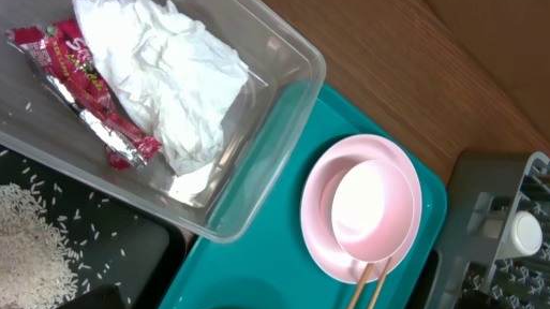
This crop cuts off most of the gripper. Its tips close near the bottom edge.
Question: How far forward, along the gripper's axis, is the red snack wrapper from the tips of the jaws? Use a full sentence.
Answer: Along the gripper's pointing direction, the red snack wrapper lies ahead of the fingertips by 0.219 m.

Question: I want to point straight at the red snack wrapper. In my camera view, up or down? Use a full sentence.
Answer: To face the red snack wrapper head-on, the arm should shift in its camera frame up.

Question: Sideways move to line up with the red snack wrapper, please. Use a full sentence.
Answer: The sideways correction needed to align the end effector with the red snack wrapper is 0.184 m left.

